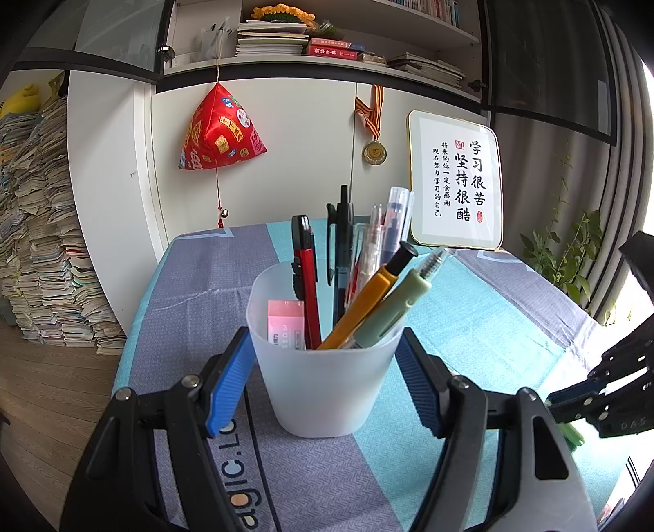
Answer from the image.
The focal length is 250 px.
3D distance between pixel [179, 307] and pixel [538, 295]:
47.4 cm
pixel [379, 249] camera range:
11.7 cm
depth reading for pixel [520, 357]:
18.6 cm
